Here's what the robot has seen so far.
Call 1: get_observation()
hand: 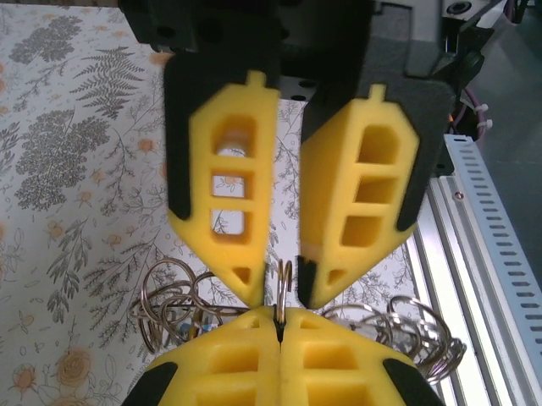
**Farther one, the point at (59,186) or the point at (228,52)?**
the point at (59,186)

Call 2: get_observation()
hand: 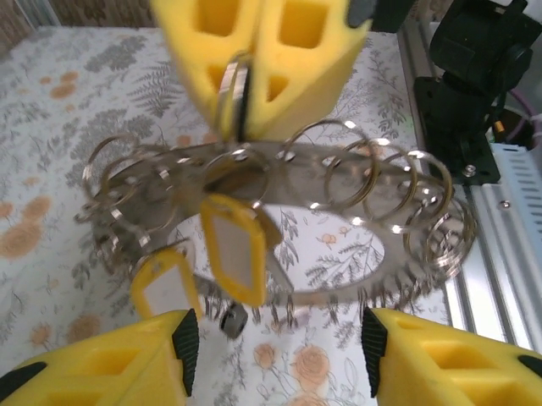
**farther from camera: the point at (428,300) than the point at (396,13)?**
yep

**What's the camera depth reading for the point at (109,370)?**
about 72 millimetres

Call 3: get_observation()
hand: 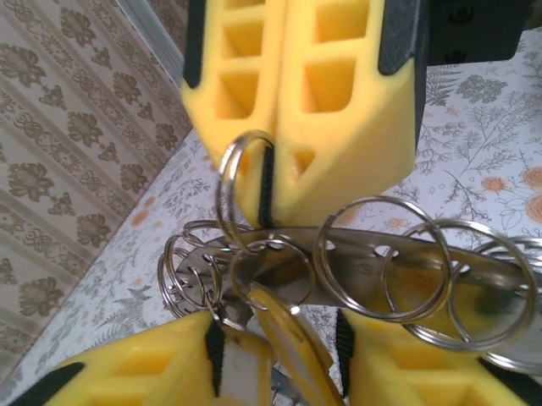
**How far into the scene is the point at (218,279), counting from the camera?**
about 87 millimetres

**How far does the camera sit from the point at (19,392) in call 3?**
about 449 millimetres

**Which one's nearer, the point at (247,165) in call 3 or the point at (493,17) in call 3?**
the point at (247,165) in call 3

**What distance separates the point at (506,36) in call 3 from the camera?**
about 98 millimetres

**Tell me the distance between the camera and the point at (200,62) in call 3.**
about 74 millimetres

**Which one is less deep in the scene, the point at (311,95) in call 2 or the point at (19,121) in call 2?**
the point at (311,95) in call 2

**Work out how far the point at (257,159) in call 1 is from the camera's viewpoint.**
about 81 millimetres

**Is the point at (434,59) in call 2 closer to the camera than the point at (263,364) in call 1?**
nope

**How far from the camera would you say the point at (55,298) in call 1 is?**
about 309 millimetres

